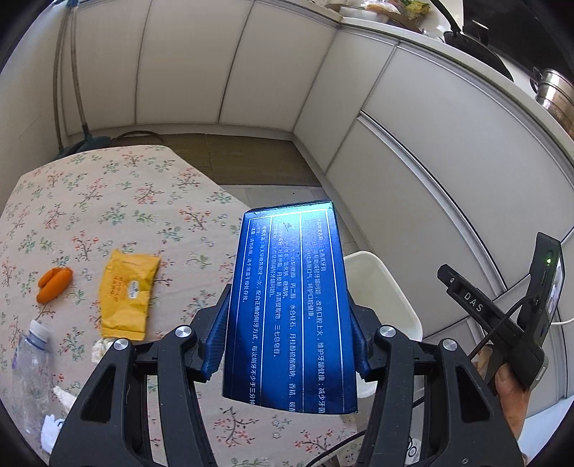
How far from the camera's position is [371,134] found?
2.158 ft

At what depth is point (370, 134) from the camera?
0.663 meters

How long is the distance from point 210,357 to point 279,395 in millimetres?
32

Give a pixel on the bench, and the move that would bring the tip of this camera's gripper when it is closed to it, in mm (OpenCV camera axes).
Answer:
[118,201], offset (-289, -91, 167)

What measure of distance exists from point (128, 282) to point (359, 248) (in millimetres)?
773

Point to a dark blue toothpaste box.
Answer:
(291, 305)

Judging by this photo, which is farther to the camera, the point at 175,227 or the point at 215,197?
the point at 215,197

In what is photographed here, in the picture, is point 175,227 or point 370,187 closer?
point 175,227

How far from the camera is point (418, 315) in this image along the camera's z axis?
0.545 metres

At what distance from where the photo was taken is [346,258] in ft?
1.299

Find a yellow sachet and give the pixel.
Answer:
(127, 295)

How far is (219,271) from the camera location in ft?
0.990

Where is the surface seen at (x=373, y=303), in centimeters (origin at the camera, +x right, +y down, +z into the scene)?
(19.1, 15.1, 44.4)

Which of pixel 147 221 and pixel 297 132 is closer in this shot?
pixel 147 221

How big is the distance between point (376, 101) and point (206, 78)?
0.682m

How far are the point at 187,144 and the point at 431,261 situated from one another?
1.053 meters

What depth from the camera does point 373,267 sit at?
0.431 m

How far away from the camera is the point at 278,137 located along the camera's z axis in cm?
113.7

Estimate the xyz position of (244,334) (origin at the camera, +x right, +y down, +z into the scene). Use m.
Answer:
(-0.019, 0.046, 0.092)

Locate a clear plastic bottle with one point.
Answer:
[29,366]

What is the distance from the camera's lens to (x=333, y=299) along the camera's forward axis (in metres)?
0.094
